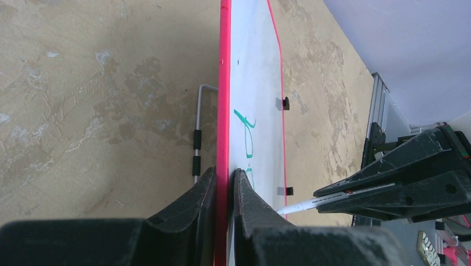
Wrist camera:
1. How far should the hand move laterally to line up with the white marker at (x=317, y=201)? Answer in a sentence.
Relative to the jaws, the side-to-side position of the white marker at (x=317, y=201) is 8.9 cm to the right.
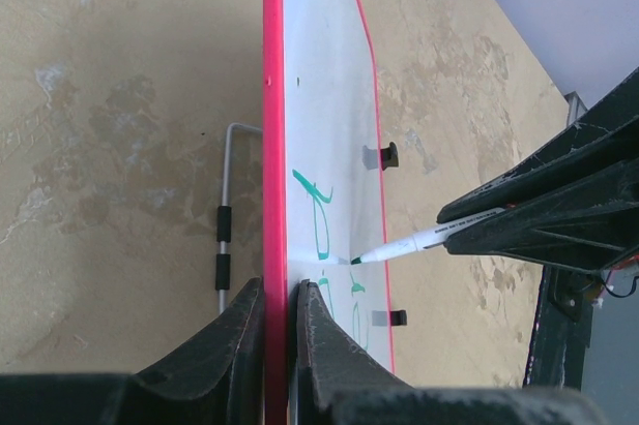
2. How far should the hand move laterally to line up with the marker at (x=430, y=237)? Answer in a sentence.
Relative to the jaws, the side-to-side position of the marker at (x=430, y=237) is 6.9 cm to the right.
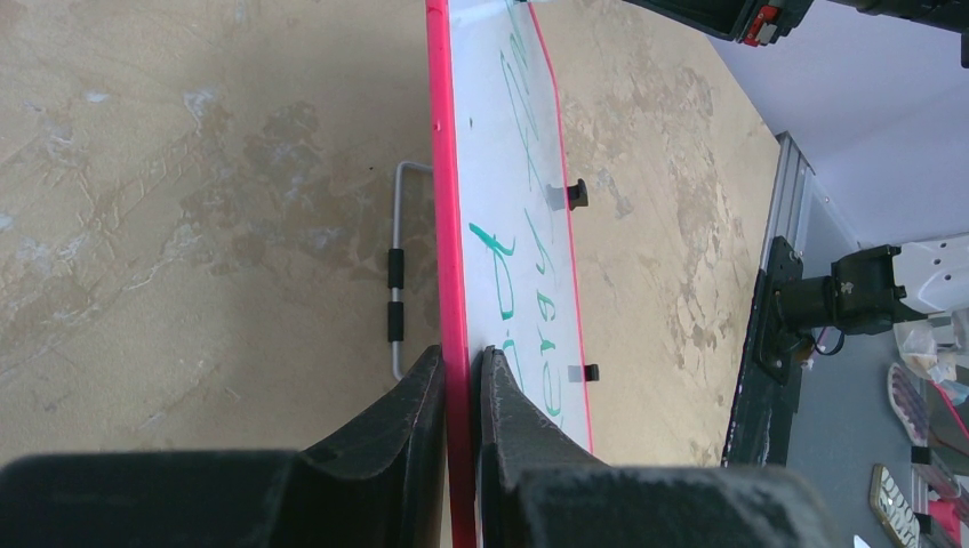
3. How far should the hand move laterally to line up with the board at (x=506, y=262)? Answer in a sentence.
Relative to the jaws, the side-to-side position of the board at (x=506, y=262) is 1.4 cm to the right.
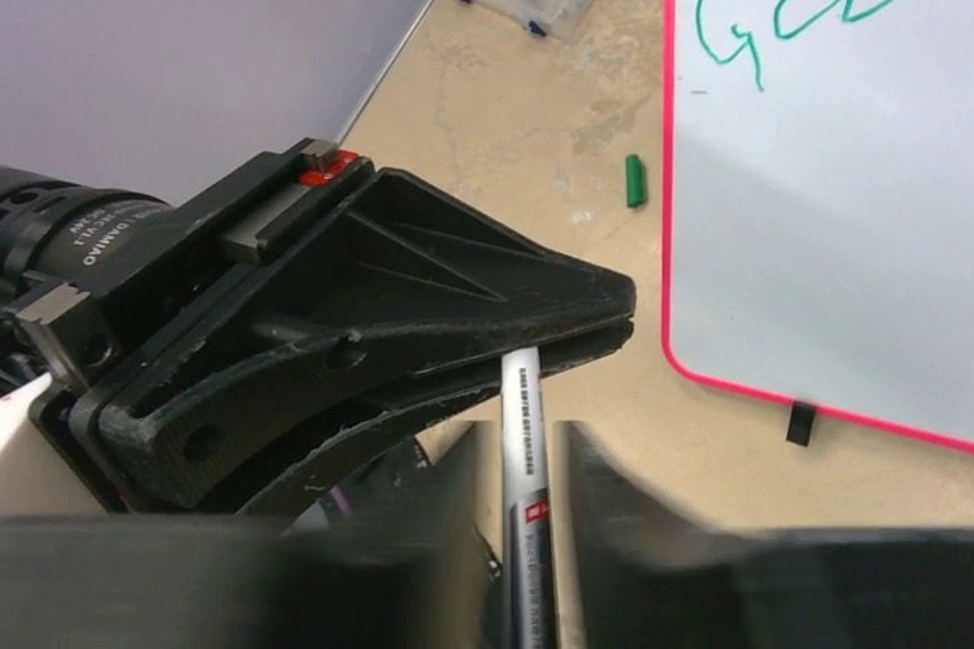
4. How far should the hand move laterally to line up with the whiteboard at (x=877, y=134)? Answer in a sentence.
Relative to the jaws, the side-to-side position of the whiteboard at (x=877, y=134) is 16.5 cm to the right.
